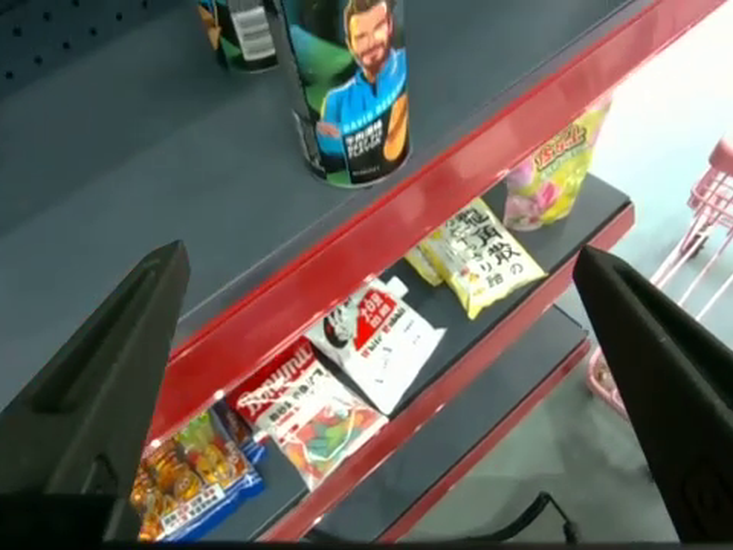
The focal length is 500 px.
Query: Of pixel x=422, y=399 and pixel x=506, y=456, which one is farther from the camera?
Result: Pixel x=506, y=456
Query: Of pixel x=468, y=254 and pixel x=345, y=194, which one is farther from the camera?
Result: Pixel x=468, y=254
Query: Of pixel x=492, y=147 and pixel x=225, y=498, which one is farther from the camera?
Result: Pixel x=225, y=498
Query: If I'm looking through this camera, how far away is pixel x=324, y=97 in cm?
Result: About 23.6 cm
